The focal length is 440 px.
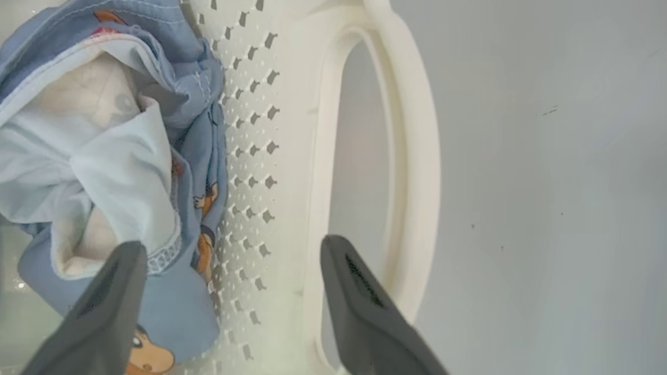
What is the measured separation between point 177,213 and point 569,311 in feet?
1.160

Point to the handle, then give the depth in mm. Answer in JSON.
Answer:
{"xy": [419, 148], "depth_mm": 107}

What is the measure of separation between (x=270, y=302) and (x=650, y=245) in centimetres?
43.7

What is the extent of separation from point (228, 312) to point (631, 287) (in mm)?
412

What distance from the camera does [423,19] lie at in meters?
0.303

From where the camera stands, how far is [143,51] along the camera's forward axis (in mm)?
151

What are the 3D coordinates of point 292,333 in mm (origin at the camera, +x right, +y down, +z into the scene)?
(-12, 44, 134)

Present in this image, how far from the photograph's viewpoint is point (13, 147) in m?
0.131

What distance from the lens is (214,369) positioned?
155 mm

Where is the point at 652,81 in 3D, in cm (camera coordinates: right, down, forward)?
(28.7, -9.7, 44.7)

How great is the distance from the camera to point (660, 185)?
18.10 inches

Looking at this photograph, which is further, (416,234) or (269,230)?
(269,230)

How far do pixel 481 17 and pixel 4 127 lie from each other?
309mm

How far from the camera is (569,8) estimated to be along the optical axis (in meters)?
0.382

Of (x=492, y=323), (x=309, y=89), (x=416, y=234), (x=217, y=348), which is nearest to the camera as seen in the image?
(x=416, y=234)

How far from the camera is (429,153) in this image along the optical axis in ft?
0.353

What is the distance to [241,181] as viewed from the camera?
0.545ft

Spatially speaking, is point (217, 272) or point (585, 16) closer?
point (217, 272)
